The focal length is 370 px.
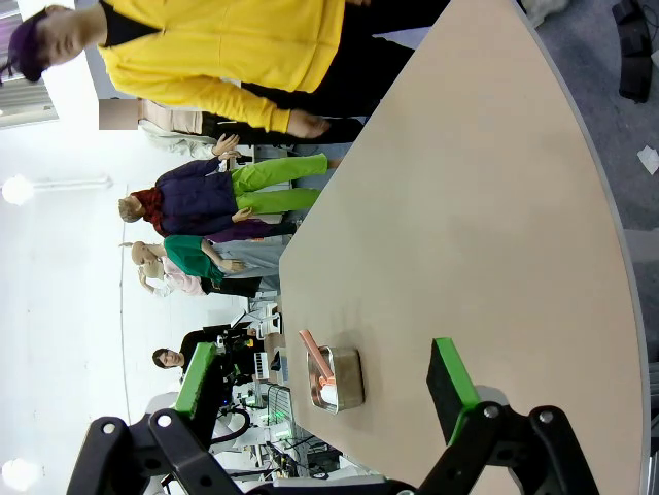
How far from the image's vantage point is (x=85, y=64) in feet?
10.293

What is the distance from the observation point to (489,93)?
1.106 feet

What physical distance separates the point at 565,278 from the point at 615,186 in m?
0.919

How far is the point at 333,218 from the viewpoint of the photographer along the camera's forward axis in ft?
2.641

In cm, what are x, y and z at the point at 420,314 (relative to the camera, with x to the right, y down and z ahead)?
(11.9, 7.9, 48.0)

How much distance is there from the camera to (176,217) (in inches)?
98.23

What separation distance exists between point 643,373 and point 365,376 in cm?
50.7

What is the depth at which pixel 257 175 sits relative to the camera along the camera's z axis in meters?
2.698

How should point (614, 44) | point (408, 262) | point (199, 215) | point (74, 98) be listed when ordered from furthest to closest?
point (74, 98) > point (199, 215) > point (614, 44) > point (408, 262)

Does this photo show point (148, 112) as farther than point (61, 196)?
No

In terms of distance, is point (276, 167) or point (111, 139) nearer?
point (276, 167)

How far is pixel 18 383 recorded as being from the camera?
3.364 m

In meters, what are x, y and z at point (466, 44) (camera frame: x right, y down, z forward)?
(0.155, -0.237, 0.359)

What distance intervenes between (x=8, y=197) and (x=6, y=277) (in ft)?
4.304

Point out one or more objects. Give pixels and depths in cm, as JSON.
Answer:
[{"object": "pan", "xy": [339, 381], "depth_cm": 63.4}]

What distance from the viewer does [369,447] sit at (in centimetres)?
62.9

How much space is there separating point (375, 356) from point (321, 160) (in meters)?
2.388

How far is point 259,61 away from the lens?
80.6 centimetres
